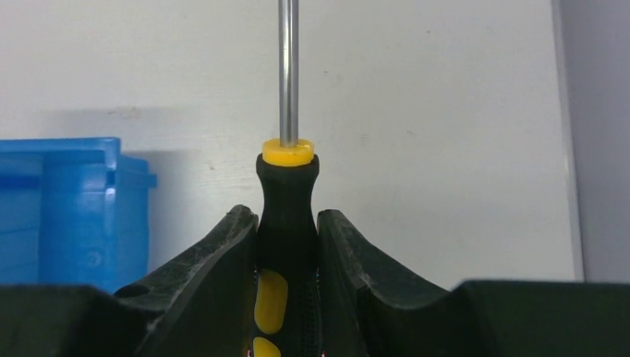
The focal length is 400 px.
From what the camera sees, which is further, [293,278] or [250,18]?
[250,18]

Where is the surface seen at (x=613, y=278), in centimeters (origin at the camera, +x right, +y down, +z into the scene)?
(33.1, 11.1, 46.2)

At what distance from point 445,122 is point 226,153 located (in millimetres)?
258

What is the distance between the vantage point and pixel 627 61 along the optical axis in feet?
1.39

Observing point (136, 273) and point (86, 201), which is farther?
point (86, 201)

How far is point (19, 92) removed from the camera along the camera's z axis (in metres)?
0.45

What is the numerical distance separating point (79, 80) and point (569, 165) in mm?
586

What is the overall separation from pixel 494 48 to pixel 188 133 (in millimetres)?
374

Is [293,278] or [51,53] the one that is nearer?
[293,278]

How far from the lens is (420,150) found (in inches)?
18.53

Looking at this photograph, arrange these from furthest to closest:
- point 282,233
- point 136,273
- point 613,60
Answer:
point 613,60 → point 136,273 → point 282,233

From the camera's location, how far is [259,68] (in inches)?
18.28

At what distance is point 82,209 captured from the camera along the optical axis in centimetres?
45.0

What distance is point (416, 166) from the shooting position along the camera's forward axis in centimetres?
47.0

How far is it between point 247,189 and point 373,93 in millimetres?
184

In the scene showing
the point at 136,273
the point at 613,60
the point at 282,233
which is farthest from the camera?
the point at 613,60

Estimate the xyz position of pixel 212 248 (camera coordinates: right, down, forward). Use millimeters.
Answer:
(-25, 17, 97)

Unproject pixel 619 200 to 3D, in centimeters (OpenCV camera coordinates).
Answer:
(32.9, 2.3, 44.8)

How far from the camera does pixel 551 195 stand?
1.562ft

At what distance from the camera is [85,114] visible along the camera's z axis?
454 mm

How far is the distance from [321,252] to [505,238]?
1.358 feet

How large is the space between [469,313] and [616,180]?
52.2cm

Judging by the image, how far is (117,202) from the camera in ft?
1.16
